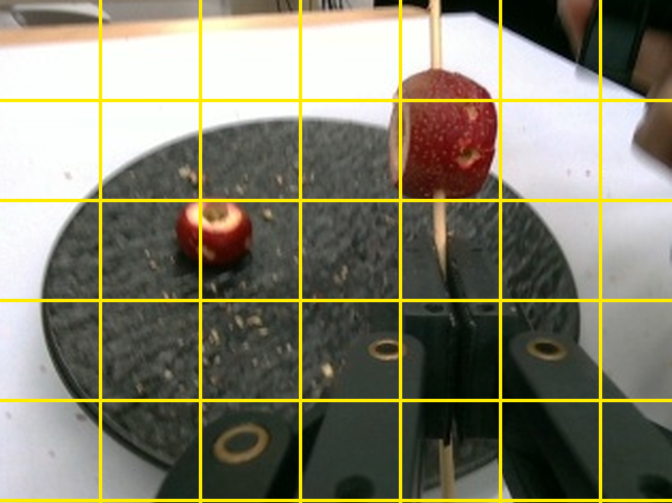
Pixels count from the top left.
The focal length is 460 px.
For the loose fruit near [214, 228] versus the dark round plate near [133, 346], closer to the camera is the dark round plate.
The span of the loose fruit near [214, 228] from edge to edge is 3cm.
